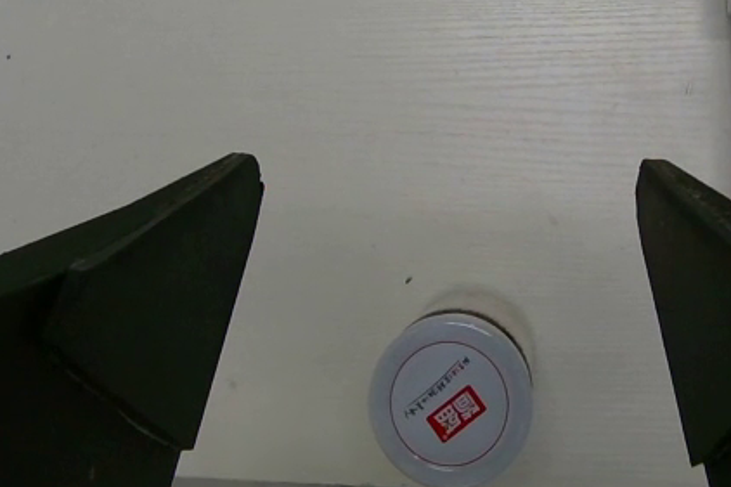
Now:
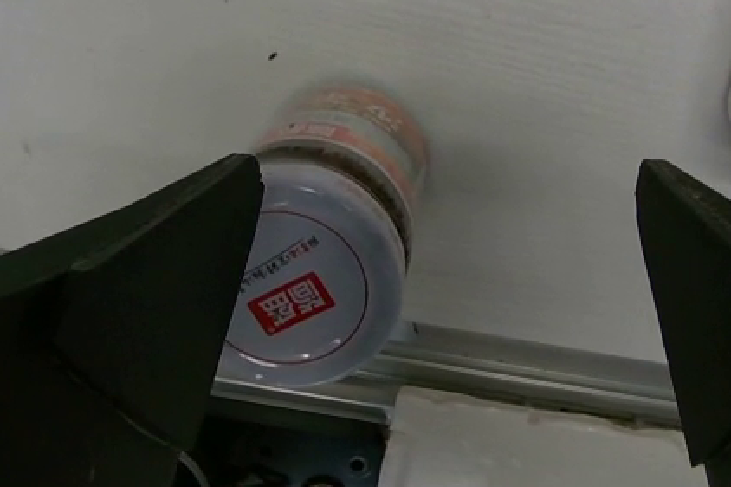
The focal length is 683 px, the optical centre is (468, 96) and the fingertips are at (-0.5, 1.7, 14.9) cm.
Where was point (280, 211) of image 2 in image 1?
[440, 342]
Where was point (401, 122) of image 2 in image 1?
[508, 308]
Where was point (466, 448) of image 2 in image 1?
out of view
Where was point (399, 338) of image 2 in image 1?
out of view
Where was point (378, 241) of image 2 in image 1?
[510, 357]
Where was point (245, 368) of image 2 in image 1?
[429, 475]
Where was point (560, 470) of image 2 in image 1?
out of view
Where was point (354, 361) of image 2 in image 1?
[504, 461]
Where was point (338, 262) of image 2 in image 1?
[485, 375]
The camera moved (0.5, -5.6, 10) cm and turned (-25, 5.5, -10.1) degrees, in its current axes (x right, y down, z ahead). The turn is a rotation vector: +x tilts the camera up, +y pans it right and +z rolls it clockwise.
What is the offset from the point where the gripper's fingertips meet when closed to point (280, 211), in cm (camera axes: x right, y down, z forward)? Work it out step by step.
Same point in image 1: (440, 342)
Lens distortion: small
With the camera's turn undone = (440, 342) rotated by (25, -5.5, 10.1) degrees = (361, 22)
Parallax in y = 22 − 211 = -189 px
Pixels from centre = 22 − 96 = -74 px
Depth = (focal length × move down − pixels from centre × move ahead) ÷ parallax = (683 × (-5.6) − (-74) × 10) ÷ (-189) = (-3824.8 − (-740)) ÷ (-189) = -3084.8 ÷ (-189) = 16.3 cm
Right of the camera = (x − centre x) × depth ÷ focal length = (280 − 468) × 16.3 ÷ 683 = -4.5 cm
Down from the camera = (y − centre y) × depth ÷ focal length = (211 − 96) × 16.3 ÷ 683 = 2.7 cm
From the fingertips = (right, down, depth) − fingertips = (-4.5, 2.7, 16.3) − (-0.5, 1.7, 14.9) = (-4.0, 1.0, 1.4) cm
Between the fingers? maybe
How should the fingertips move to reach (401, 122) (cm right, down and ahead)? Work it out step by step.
Same point in image 1: (508, 308)
Lens distortion: small
With the camera's turn undone = (508, 308) rotated by (25, -5.5, 10.1) degrees = (431, 2)
Parallax in y = 2 − 122 = -120 px
Pixels from centre = 2 − 96 = -94 px
Depth = (focal length × move down − pixels from centre × move ahead) ÷ parallax = (683 × (-5.6) − (-94) × 10) ÷ (-120) = (-3824.8 − (-940)) ÷ (-120) = -2884.8 ÷ (-120) = 24.0 cm
Right of the camera = (x − centre x) × depth ÷ focal length = (401 − 468) × 24.0 ÷ 683 = -2.4 cm
Down from the camera = (y − centre y) × depth ÷ focal length = (122 − 96) × 24.0 ÷ 683 = 0.9 cm
From the fingertips = (right, down, depth) − fingertips = (-2.4, 0.9, 24.0) − (-0.5, 1.7, 14.9) = (-1.9, -0.8, 9.1) cm
Between the fingers? no
